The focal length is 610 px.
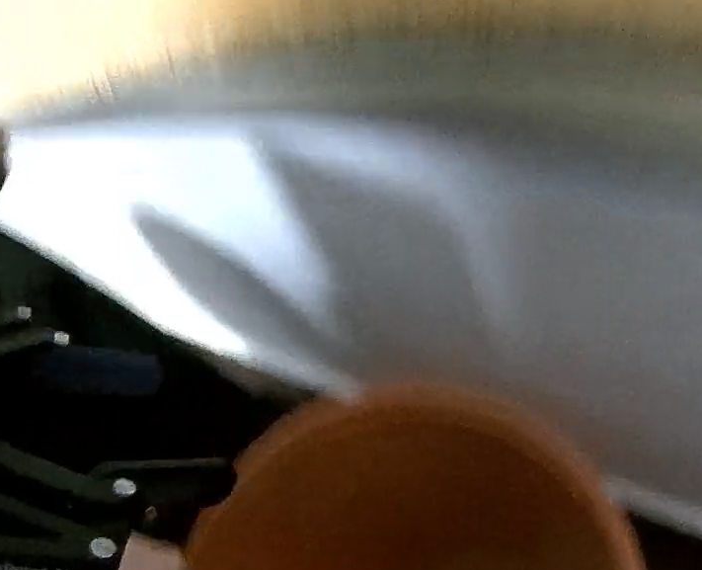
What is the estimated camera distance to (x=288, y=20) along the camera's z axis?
0.564 ft

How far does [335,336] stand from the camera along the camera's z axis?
0.441 metres

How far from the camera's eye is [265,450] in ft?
1.083

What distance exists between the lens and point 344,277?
34.9 centimetres

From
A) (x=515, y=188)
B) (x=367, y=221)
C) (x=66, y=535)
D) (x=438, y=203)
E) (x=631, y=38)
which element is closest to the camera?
(x=631, y=38)

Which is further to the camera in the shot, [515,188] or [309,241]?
[309,241]

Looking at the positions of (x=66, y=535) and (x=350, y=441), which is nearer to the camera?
(x=66, y=535)

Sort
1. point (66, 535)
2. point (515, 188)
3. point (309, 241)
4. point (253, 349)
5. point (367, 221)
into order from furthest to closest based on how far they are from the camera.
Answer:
point (253, 349), point (309, 241), point (367, 221), point (515, 188), point (66, 535)

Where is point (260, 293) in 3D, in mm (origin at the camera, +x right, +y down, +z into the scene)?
(-67, 4, 446)

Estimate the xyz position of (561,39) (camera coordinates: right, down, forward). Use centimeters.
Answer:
(4.3, -5.9, 12.7)

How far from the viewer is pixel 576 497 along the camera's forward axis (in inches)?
10.51

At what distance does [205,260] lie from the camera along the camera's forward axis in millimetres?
447

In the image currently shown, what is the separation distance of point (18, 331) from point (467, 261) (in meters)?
0.195

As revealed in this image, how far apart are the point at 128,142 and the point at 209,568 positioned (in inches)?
9.71

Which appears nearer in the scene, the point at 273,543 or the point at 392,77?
the point at 392,77

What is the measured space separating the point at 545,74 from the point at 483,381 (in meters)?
0.250

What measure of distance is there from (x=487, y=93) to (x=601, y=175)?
4.8cm

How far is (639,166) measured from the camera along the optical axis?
160 millimetres

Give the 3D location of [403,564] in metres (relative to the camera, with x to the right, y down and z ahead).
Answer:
(0.032, 0.196, 0.399)

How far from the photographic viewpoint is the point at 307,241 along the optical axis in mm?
335

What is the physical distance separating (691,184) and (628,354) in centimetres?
11.9

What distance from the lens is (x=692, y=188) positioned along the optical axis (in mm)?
155
